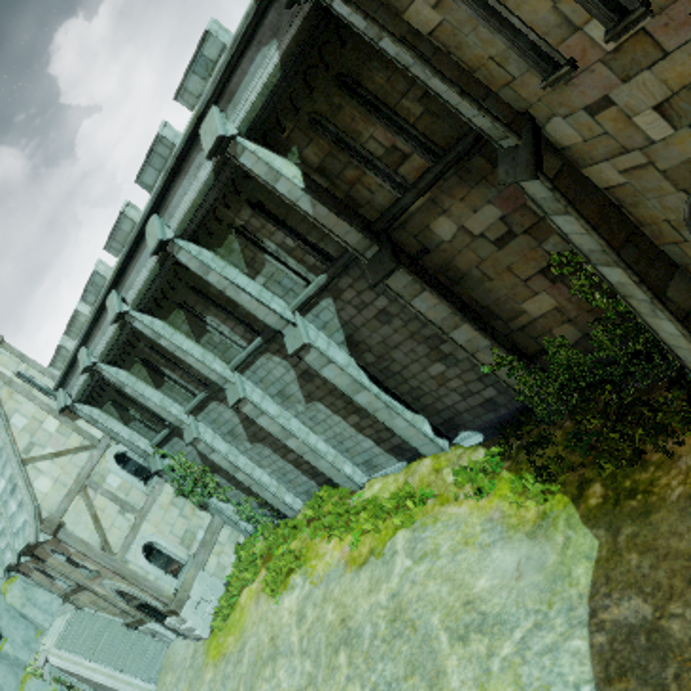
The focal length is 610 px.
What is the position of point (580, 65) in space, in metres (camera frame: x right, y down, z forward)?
(2.82, -3.48, 8.18)

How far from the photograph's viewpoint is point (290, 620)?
17966mm

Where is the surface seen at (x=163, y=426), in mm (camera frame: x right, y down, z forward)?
(-7059, 3132, 22408)

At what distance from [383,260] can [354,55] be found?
13.5ft

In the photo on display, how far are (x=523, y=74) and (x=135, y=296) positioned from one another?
472 inches

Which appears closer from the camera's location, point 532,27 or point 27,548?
point 532,27

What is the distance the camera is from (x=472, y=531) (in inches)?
563

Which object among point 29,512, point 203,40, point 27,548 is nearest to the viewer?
point 203,40

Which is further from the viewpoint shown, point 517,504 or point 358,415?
point 358,415

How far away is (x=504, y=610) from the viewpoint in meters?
11.9

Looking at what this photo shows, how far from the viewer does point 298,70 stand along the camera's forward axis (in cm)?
1142

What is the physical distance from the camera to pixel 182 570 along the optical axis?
902 inches

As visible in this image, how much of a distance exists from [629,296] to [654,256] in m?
0.85

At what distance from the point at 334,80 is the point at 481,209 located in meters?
3.80

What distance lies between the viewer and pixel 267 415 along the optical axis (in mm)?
18511

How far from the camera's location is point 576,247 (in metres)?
10.8

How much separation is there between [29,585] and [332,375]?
25753mm

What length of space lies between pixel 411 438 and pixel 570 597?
632 centimetres

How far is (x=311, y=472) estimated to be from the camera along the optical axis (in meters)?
20.7

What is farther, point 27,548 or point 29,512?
point 27,548

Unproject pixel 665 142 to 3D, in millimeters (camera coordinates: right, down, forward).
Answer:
(3945, -2572, 8534)

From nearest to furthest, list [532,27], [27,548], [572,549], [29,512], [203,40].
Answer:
[532,27]
[572,549]
[203,40]
[29,512]
[27,548]

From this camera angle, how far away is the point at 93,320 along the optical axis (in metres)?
18.5
